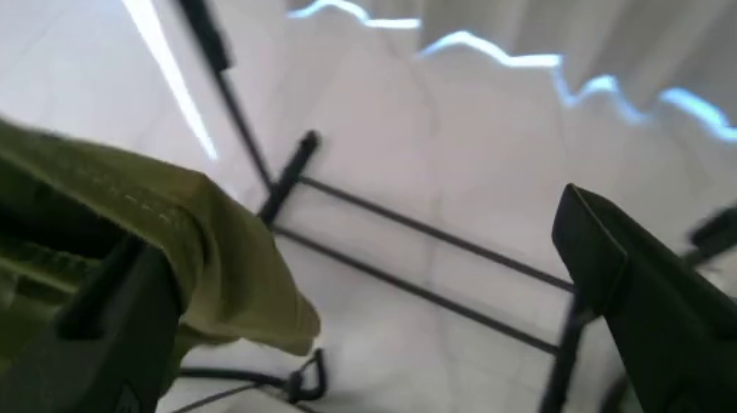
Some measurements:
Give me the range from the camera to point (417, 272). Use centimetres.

102.9 centimetres

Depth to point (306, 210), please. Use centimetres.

110.0 centimetres

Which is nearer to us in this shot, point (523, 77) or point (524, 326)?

point (524, 326)

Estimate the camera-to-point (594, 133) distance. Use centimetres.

117.0 centimetres

